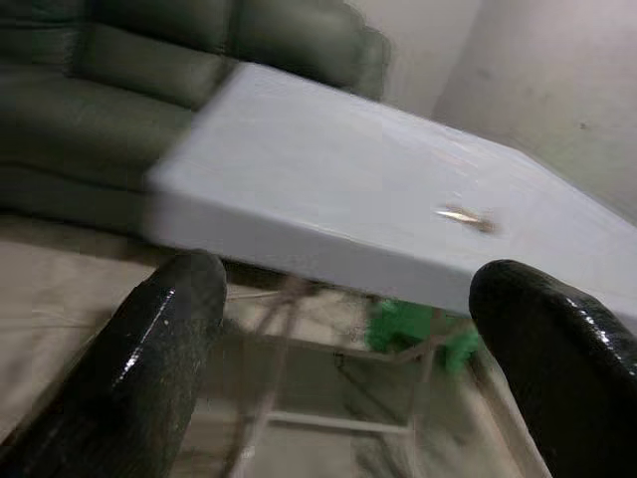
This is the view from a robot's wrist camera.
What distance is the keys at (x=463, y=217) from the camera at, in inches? 16.5 in
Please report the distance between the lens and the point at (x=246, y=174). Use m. 0.334 m
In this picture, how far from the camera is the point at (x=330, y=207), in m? 0.331 m
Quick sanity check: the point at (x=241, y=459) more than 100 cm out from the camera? nope
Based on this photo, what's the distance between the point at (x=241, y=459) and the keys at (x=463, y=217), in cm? 64.2 cm
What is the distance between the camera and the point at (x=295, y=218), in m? 0.291 m
